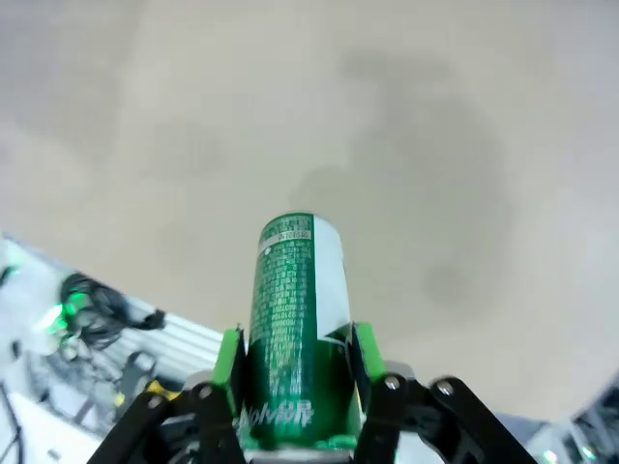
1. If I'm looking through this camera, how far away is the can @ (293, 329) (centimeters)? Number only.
13.3
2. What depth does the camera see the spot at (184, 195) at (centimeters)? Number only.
32.6
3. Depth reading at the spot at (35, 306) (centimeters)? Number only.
50.6
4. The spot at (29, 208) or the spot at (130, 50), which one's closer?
spot at (130, 50)
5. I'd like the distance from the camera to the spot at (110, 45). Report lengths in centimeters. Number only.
26.6
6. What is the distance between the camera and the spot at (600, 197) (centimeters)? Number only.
28.2
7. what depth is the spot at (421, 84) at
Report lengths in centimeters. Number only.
26.5
